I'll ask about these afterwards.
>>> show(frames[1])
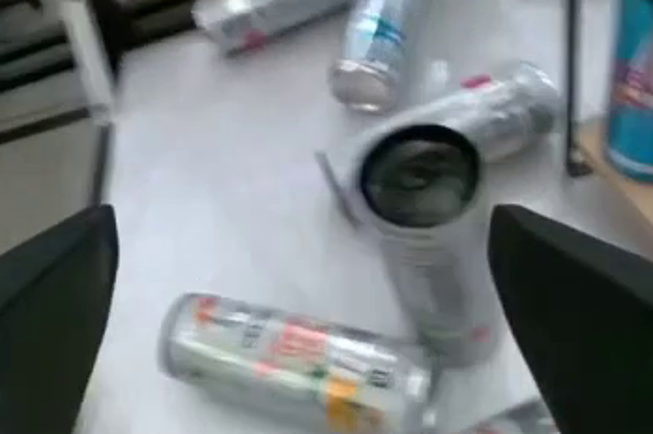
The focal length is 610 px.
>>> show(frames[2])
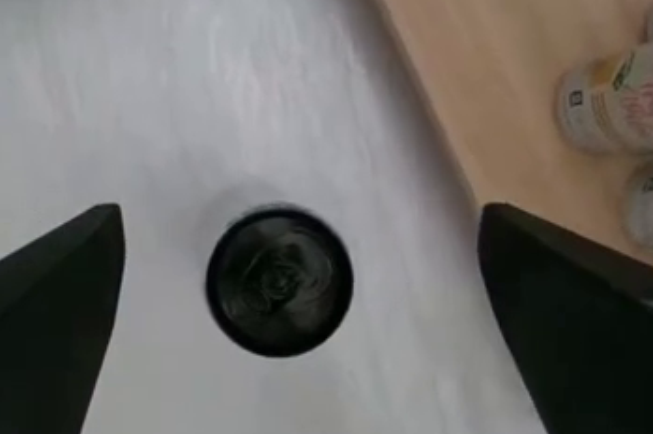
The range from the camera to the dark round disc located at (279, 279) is 0.223 metres.
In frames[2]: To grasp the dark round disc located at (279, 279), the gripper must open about 0.054 metres.
